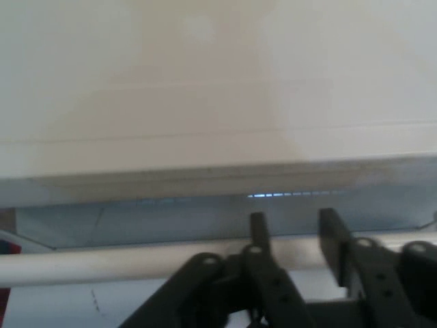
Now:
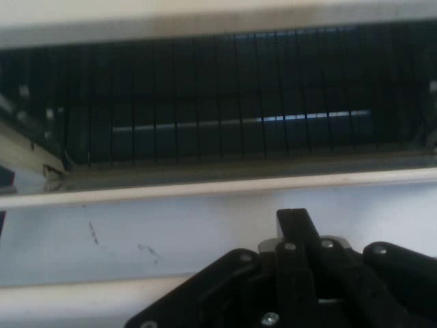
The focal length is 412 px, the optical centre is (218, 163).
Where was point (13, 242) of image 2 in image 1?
[19, 308]
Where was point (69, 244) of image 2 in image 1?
[72, 311]
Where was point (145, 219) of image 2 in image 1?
[143, 287]
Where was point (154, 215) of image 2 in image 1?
[151, 283]
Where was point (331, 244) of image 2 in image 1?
on the gripper
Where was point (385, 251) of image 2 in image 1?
on the gripper
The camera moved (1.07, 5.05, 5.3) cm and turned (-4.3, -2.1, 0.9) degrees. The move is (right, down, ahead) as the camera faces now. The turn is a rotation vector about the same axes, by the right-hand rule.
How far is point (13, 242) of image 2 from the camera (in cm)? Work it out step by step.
In image 1: (19, 308)
Lens distortion: small
Without the rotation = (19, 308) rotated by (4.3, 2.1, -0.9) degrees = (44, 275)
Disparity in y = 275 - 242 = 33 px
Pixels from centre = 275 - 163 = 112 px
Depth = (focal length × move down - pixels from centre × move ahead) / disparity = (412 × 5.05 - 112 × 5.3) / 33 = (2080.6 - 593.6) / 33 = 1487 / 33 = 45.1 cm
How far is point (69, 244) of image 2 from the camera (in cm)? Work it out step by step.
In image 1: (72, 311)
Lens distortion: small
Without the rotation = (72, 311) rotated by (4.3, 2.1, -0.9) degrees = (94, 277)
Disparity in y = 277 - 244 = 33 px
Pixels from centre = 277 - 163 = 114 px
Depth = (focal length × move down - pixels from centre × move ahead) / disparity = (412 × 5.05 - 114 × 5.3) / 33 = (2080.6 - 604.2) / 33 = 1476.4 / 33 = 44.7 cm
